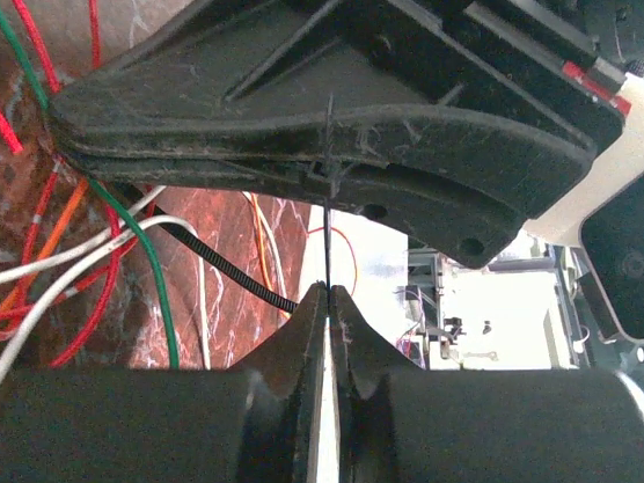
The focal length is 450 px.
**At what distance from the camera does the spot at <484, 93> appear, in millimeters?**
I'd estimate 111 mm.

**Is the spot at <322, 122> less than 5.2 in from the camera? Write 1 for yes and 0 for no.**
1

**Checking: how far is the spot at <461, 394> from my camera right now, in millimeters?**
The depth is 34 mm.

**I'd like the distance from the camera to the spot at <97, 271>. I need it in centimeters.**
I'd estimate 11.8 cm.

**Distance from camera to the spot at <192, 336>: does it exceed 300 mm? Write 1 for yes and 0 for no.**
0

